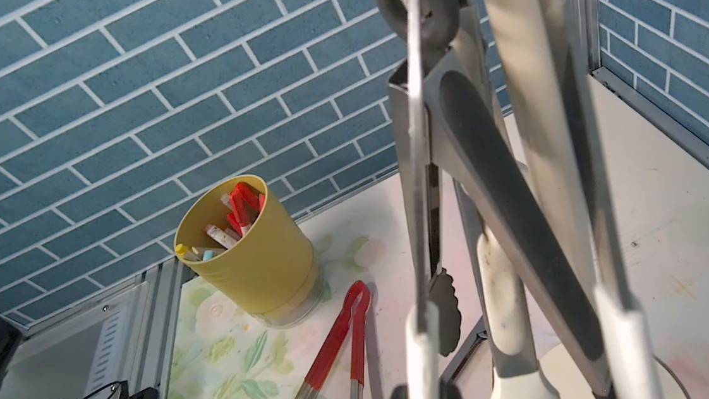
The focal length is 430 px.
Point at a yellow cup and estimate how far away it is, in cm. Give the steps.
Location: (263, 273)
Edges: (203, 195), (301, 319)
Span in the image = sqrt((301 - 203)^2 + (319 - 195)^2) = 158 px
True span: about 18.8 cm
Distance from the camera = focal length * true span / span in the image = 430 * 18.8 / 158 = 51.2 cm
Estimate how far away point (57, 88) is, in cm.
51.4
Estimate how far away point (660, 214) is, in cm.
49.0
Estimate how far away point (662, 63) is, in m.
0.565
